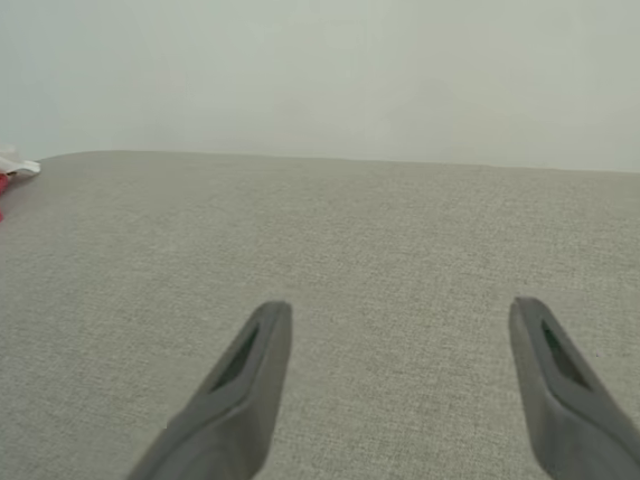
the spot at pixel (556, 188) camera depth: 14.8 inches
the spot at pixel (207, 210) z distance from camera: 16.8 inches
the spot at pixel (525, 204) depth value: 14.1 inches
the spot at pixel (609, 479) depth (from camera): 2.5 inches
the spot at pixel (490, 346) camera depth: 9.5 inches
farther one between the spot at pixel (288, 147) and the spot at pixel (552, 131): The spot at pixel (288, 147)
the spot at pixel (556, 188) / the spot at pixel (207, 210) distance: 10.0 inches
